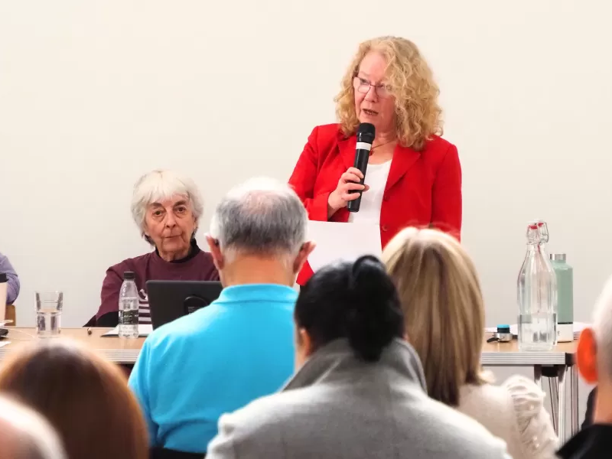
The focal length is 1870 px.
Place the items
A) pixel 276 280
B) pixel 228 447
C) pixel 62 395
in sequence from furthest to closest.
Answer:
pixel 276 280 → pixel 228 447 → pixel 62 395

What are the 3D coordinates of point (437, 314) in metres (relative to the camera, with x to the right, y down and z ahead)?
(0.23, 0.14, 3.20)

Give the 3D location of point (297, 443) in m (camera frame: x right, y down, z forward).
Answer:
(-0.01, 0.27, 2.32)

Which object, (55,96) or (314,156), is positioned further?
(55,96)

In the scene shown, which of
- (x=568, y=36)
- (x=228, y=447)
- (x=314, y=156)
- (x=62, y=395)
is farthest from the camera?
(x=568, y=36)

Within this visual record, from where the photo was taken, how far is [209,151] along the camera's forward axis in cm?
912

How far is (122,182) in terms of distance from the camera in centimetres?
923

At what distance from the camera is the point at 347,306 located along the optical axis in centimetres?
244

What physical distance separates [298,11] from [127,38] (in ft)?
2.85

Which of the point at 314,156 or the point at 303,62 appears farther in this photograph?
the point at 303,62

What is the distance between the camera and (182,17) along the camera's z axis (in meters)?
9.09

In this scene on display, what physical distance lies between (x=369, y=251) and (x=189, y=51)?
3.59m

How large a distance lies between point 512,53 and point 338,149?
2367mm

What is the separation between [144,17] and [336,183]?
9.22 feet

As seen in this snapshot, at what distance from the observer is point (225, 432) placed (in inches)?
94.1

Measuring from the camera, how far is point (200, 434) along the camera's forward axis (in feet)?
12.1

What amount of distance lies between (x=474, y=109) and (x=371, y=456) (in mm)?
6704

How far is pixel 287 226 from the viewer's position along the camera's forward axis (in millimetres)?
3877

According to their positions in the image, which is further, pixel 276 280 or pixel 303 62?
pixel 303 62

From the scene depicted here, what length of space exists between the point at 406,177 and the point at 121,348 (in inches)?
54.2

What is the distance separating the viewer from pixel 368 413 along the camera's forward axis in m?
2.35

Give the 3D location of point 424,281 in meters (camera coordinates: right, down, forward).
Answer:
(0.21, 0.09, 3.25)

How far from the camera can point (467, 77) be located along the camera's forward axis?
8.91 meters
